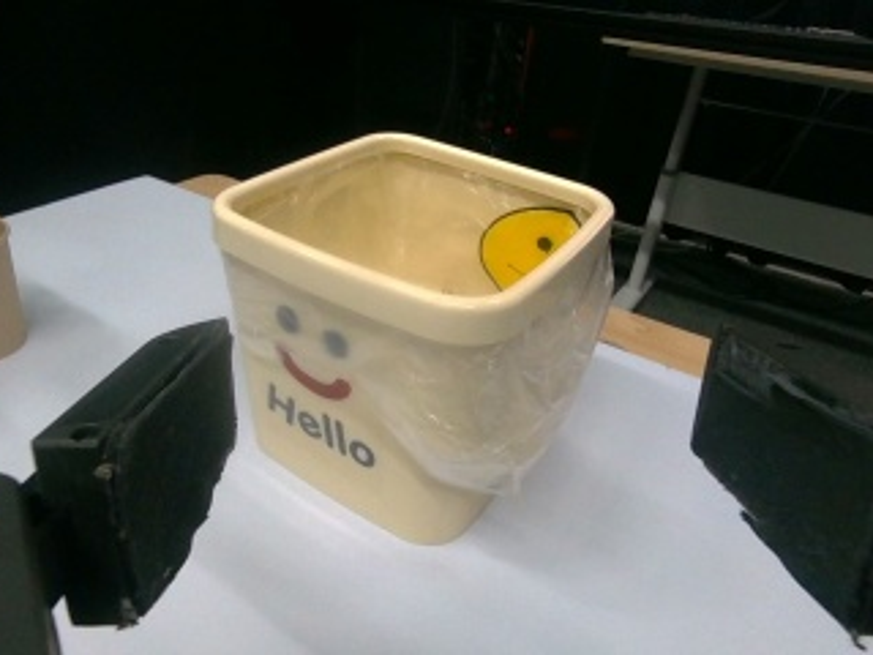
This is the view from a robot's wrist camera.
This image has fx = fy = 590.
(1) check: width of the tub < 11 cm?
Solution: No
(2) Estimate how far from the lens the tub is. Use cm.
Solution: About 22.0 cm
